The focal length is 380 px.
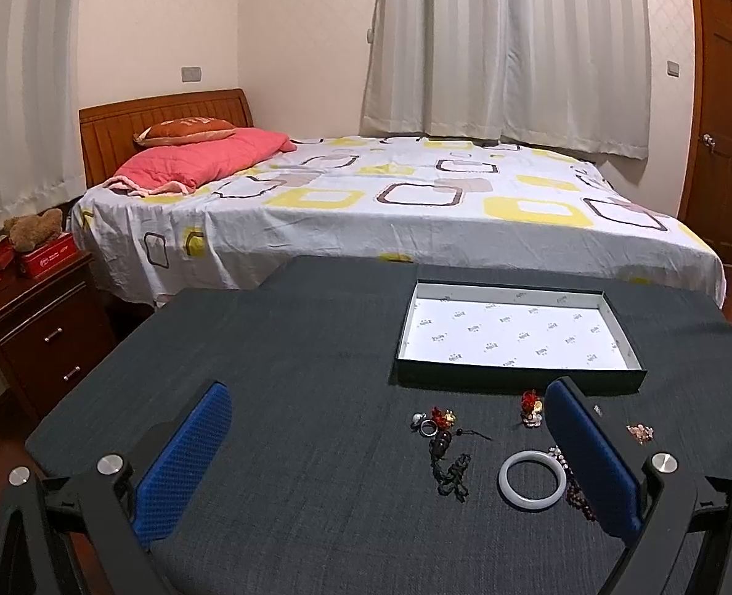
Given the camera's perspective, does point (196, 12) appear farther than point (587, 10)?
Yes

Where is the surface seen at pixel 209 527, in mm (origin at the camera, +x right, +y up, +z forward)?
(-148, -214, 285)

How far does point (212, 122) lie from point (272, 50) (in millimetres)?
949

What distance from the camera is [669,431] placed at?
0.326m

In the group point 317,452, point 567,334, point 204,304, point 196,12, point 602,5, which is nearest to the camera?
point 317,452

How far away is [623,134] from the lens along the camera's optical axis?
162.8cm

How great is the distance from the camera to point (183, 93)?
5.456ft

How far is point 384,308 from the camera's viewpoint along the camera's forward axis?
2.008 feet

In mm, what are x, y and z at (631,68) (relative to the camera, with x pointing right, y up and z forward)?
(1461, 1259, 1428)

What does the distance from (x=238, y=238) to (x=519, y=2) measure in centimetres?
188.2

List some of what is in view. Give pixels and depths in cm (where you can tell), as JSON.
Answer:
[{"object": "dark cloth table", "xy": [297, 360], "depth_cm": 50.5}, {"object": "bed", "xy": [390, 200], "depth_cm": 94.6}, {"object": "white jade bangle", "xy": [533, 478]}, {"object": "red-tasselled charm", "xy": [530, 407], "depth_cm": 39.1}, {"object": "nightstand", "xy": [45, 323]}, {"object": "black cord pendant", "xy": [456, 470]}]

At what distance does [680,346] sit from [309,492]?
0.577 metres

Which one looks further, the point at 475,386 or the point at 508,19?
the point at 508,19

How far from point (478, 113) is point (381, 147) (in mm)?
597

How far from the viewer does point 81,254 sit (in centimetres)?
94.9

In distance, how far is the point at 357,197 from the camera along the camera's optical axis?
981 mm

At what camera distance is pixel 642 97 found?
4.893ft

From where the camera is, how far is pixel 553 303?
57.9cm
